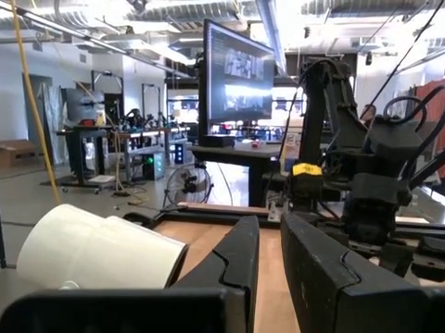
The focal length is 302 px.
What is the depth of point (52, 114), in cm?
482.9
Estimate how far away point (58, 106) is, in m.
4.641
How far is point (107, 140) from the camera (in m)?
4.445
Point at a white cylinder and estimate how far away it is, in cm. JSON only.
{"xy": [97, 250], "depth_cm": 30.5}
